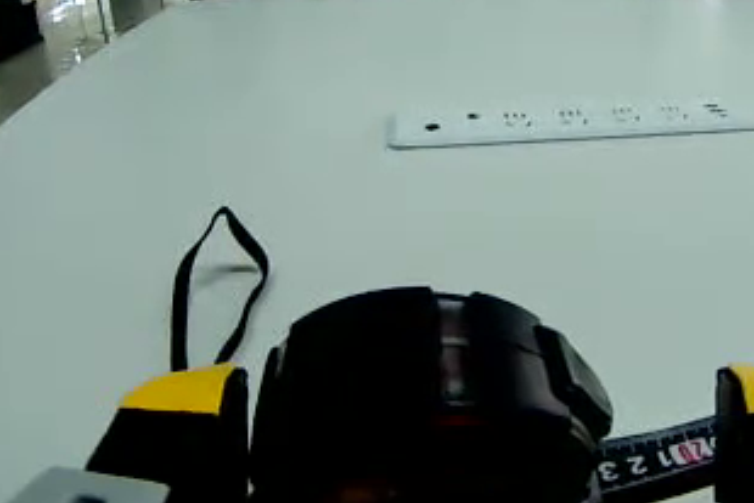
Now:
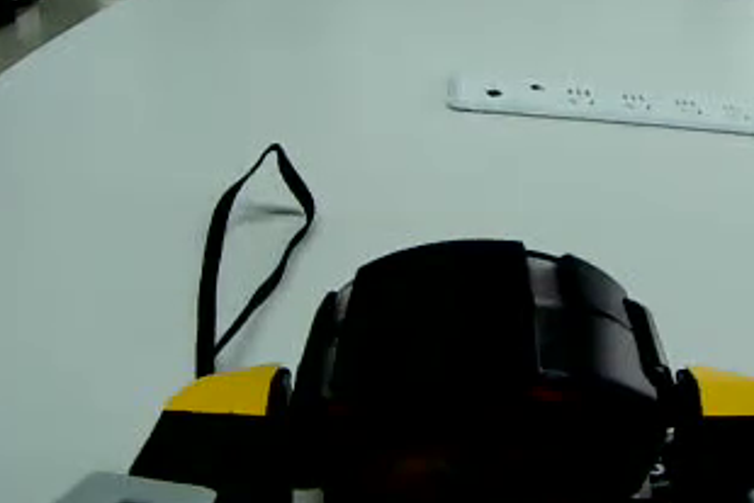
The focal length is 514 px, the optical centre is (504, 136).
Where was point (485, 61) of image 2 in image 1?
[423, 96]
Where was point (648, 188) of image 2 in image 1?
[590, 202]
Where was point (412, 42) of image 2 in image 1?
[351, 84]
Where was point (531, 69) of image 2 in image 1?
[469, 98]
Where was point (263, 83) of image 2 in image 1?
[211, 144]
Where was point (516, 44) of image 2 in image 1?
[454, 73]
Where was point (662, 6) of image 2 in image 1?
[600, 12]
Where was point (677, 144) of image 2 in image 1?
[618, 154]
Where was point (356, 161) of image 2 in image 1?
[304, 212]
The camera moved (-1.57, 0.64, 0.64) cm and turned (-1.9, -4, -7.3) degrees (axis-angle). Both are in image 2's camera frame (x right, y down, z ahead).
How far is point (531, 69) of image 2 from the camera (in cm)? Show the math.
In image 1: (469, 98)
Lens distortion: small
Without the rotation = (469, 98) rotated by (1.9, 4, 7.3) degrees = (511, 79)
Shift in x = 511 - 531 = -20 px
Pixels from centre = 511 - 504 = 7 px
Depth = (focal length · move right - pixels from centre · move ahead) / shift = (514 · (-1.57) - 7 · 0.64) / (-20) = (-806.98 - 4.48) / (-20) = -811.46 / (-20) = 40.6 cm
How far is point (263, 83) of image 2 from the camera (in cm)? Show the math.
In image 1: (211, 144)
Lens distortion: too large to triangulate
Depth by eye ≈ 33.3 cm
